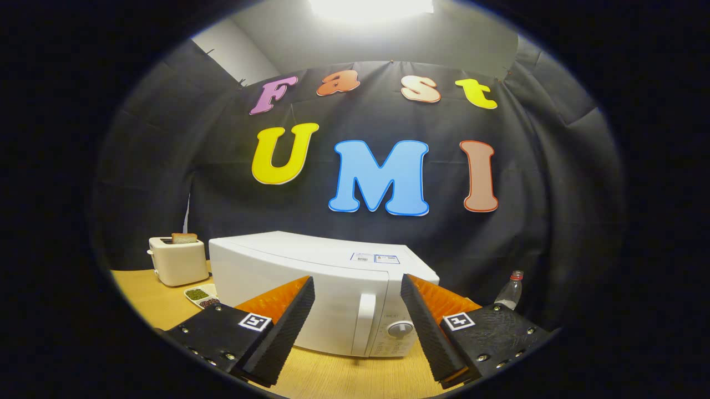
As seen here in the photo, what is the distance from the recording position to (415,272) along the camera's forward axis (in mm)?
239

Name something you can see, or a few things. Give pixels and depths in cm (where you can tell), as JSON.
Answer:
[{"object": "wooden table", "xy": [150, 293]}, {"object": "round dial", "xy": [400, 328], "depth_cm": 21.0}, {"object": "vertical door handle", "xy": [363, 324]}, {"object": "white microwave", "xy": [334, 303], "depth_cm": 23.1}, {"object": "plastic bottle", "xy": [510, 292]}, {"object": "small divided dish", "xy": [200, 296]}]

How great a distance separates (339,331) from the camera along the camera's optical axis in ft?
0.74

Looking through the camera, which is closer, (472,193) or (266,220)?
(472,193)

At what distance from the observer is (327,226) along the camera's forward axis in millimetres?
600

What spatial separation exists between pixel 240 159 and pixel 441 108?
2.965ft

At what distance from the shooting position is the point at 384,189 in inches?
22.72

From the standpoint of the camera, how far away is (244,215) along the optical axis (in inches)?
25.55

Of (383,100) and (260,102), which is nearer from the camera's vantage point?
(383,100)

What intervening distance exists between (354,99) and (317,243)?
0.67 m

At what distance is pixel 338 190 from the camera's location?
1.986ft

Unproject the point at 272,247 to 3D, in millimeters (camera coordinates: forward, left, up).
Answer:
(306, 164, -89)

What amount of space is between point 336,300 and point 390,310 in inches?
3.12

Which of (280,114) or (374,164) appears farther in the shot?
(280,114)

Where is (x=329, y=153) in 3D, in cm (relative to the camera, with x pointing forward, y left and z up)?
(62.9, 11.2, 22.1)

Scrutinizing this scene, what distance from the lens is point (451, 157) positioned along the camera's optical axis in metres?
0.55

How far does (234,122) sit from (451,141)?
3.495ft

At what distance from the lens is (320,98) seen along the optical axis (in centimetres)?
67.8
